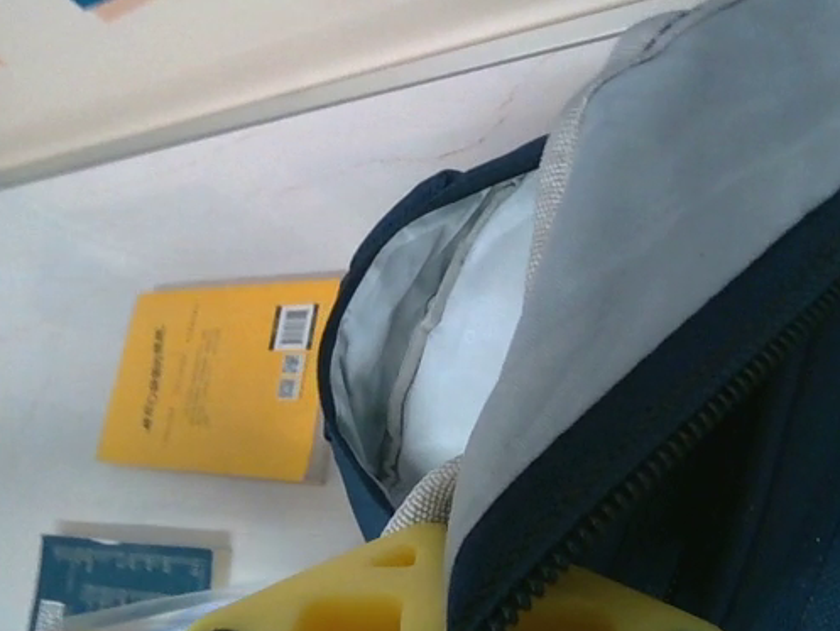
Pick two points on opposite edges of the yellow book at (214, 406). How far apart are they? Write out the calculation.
True size ≈ 14.4 cm
Edge pixels: (210, 474), (223, 285)
Size in the image = √((223 − 210)² + (474 − 285)²) = 189 px
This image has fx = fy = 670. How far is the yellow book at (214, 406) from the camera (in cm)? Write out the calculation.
Depth = focal length × true size ÷ size in the image = 670 × 14.4 ÷ 189 = 51.0 cm
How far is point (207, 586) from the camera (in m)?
0.447
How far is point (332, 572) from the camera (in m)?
0.075
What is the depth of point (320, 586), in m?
0.072
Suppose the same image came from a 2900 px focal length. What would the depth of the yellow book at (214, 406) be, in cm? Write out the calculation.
Depth = focal length × true size ÷ size in the image = 2900 × 14.4 ÷ 189 = 221.0 cm
